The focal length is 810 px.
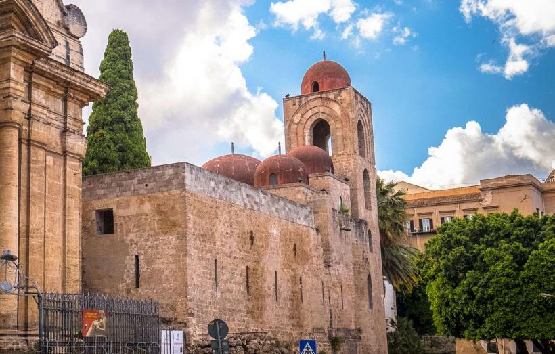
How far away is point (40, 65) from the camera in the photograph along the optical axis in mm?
16312

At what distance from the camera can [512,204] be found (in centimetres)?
5212

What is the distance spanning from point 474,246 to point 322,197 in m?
9.12

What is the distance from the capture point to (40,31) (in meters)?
16.2

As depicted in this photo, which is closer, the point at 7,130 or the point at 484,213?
the point at 7,130

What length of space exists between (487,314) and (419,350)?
7910 mm

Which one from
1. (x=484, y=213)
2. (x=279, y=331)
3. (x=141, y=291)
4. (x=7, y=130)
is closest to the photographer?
(x=7, y=130)

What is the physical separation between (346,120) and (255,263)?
12192 mm

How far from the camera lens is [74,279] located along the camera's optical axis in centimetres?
1683

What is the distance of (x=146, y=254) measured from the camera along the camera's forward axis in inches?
845

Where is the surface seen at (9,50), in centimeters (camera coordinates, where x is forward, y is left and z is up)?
(1554, 516, 244)

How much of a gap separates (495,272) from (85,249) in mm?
18099

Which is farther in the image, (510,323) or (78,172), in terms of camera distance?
(510,323)

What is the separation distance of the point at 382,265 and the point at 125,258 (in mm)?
20928

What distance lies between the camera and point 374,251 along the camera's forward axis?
114 ft

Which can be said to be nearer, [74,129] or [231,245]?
[74,129]

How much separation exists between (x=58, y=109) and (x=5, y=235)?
329 cm

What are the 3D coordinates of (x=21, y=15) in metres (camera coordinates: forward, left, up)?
(15.86, 5.04, 3.18)

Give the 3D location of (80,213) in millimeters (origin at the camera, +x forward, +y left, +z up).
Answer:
(17344, 4248, -787)

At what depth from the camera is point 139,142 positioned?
2981 centimetres

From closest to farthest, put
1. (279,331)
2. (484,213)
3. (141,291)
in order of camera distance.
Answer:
(141,291)
(279,331)
(484,213)

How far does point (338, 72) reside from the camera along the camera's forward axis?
36406 mm

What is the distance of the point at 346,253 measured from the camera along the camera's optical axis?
103ft
